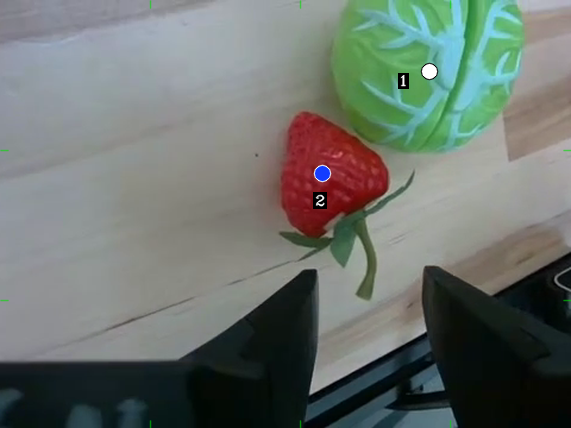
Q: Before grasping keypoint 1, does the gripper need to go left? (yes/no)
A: No.
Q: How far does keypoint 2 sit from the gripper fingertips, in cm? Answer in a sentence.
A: The fingertips are 3.5 cm from keypoint 2.
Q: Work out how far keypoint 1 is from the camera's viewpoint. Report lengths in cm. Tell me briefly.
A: 9.2 cm or so.
